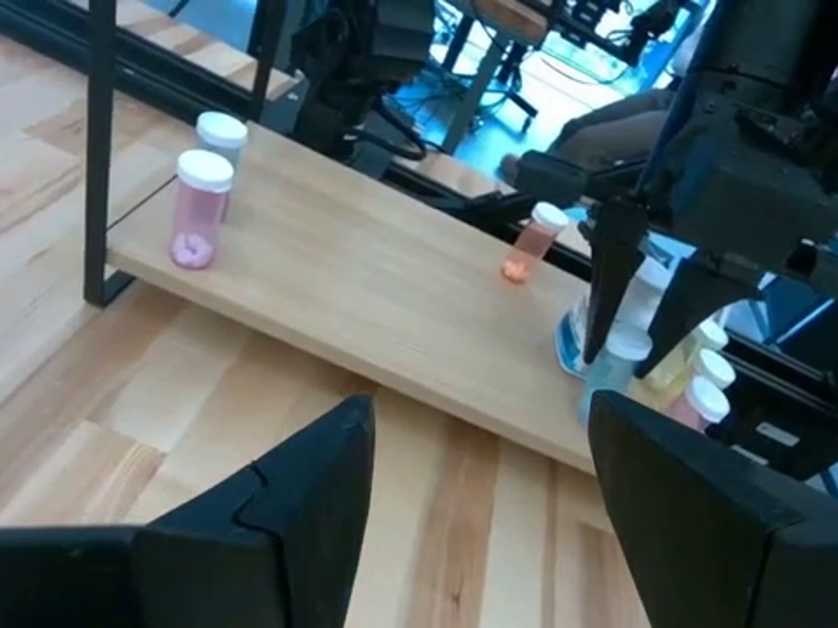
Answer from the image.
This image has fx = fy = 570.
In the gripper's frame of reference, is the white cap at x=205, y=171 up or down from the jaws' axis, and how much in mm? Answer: Up 29 millimetres
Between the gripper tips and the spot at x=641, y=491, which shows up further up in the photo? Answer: The gripper tips
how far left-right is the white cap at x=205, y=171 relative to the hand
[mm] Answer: Left 121 millimetres
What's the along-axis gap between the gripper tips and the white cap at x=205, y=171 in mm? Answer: 187 millimetres
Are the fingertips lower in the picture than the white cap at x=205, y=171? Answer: Yes
